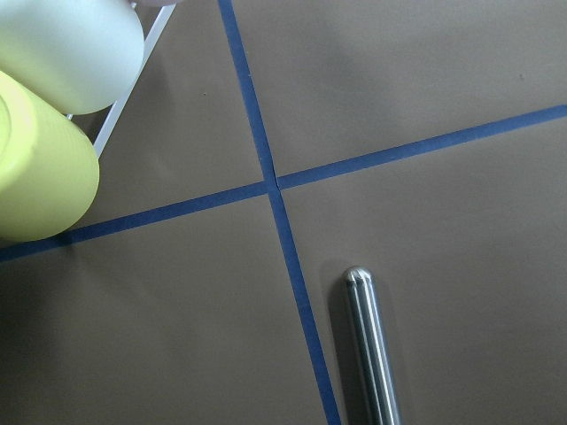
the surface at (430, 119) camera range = 31 cm
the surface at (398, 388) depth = 31 cm
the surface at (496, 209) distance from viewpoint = 31 cm
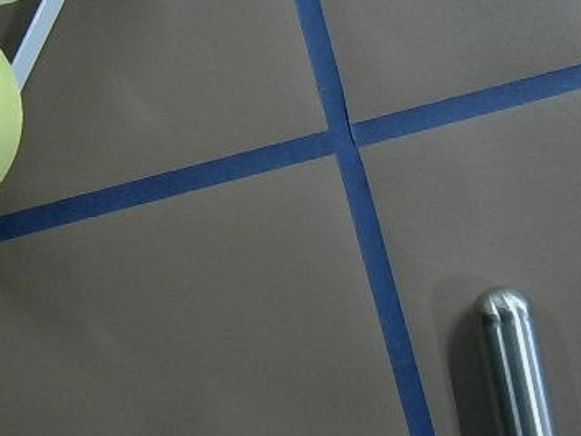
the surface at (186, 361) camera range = 31 cm
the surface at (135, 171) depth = 31 cm
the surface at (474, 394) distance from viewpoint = 30 cm
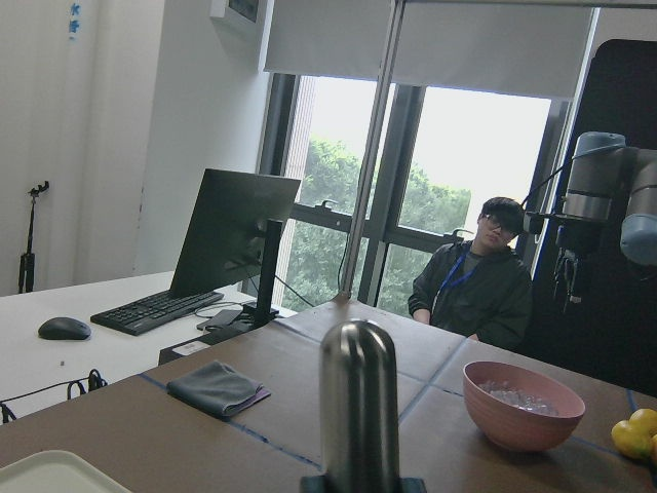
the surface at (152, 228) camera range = 241 cm
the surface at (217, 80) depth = 257 cm
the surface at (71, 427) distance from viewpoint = 64 cm
